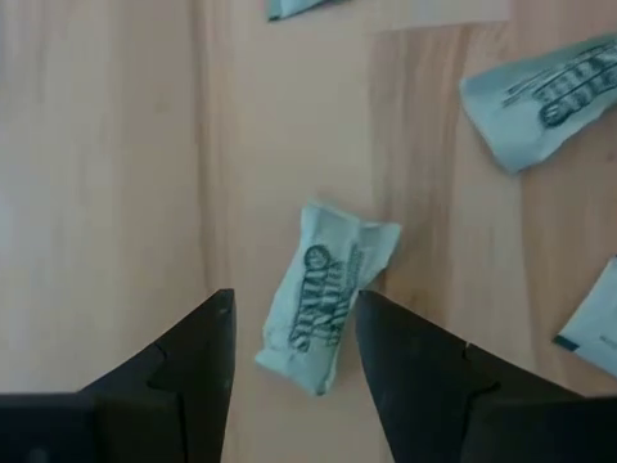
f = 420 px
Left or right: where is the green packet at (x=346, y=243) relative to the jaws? Right
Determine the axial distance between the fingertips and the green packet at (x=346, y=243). Approximately 26 millimeters
